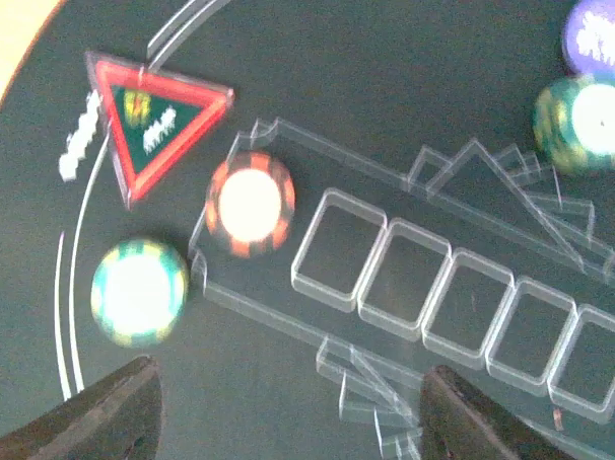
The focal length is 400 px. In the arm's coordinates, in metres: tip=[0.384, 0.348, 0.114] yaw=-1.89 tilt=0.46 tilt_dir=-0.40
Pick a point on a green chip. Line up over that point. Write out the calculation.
Green chip: pixel (140, 283)
Where the gripper would land: (287, 314)
Offset right in the image ≈ -0.065 m
Offset up in the image ≈ 0.015 m
Image right, in the arm's axes = (cos(yaw), sin(yaw)) = (cos(-1.89), sin(-1.89)) = (-0.314, -0.949)
Image up, in the arm's axes = (-sin(yaw), cos(yaw)) = (0.949, -0.314)
Move = offset right * image right + offset up * image up = -0.065 * (-0.314, -0.949) + 0.015 * (0.949, -0.314) = (0.035, 0.057) m
Goal = tip + move = (0.384, 0.348) + (0.035, 0.057) = (0.419, 0.405) m
Distance to move = sqrt(0.035^2 + 0.057^2) = 0.067 m
Already lined up (within 0.02 m)? 0.067 >= 0.02, so no
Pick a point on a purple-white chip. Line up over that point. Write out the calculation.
Purple-white chip: pixel (589, 34)
Where the gripper would land: (287, 314)
Offset right in the image ≈ 0.143 m
Offset up in the image ≈ 0.137 m
Image right, in the arm's axes = (cos(yaw), sin(yaw)) = (cos(-1.89), sin(-1.89)) = (-0.314, -0.949)
Image up, in the arm's axes = (-sin(yaw), cos(yaw)) = (0.949, -0.314)
Move = offset right * image right + offset up * image up = 0.143 * (-0.314, -0.949) + 0.137 * (0.949, -0.314) = (0.085, -0.179) m
Goal = tip + move = (0.384, 0.348) + (0.085, -0.179) = (0.469, 0.169) m
Distance to move = sqrt(0.085^2 + (-0.179)^2) = 0.198 m
Already lined up (within 0.02 m)? 0.198 >= 0.02, so no
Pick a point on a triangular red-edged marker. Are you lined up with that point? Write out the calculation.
Triangular red-edged marker: pixel (158, 111)
Where the gripper would land: (287, 314)
Offset right in the image ≈ -0.062 m
Offset up in the image ≈ 0.095 m
Image right, in the arm's axes = (cos(yaw), sin(yaw)) = (cos(-1.89), sin(-1.89)) = (-0.314, -0.949)
Image up, in the arm's axes = (-sin(yaw), cos(yaw)) = (0.949, -0.314)
Move = offset right * image right + offset up * image up = -0.062 * (-0.314, -0.949) + 0.095 * (0.949, -0.314) = (0.110, 0.029) m
Goal = tip + move = (0.384, 0.348) + (0.110, 0.029) = (0.494, 0.377) m
Distance to move = sqrt(0.110^2 + 0.029^2) = 0.114 m
Lined up (within 0.02 m)? 0.114 >= 0.02, so no
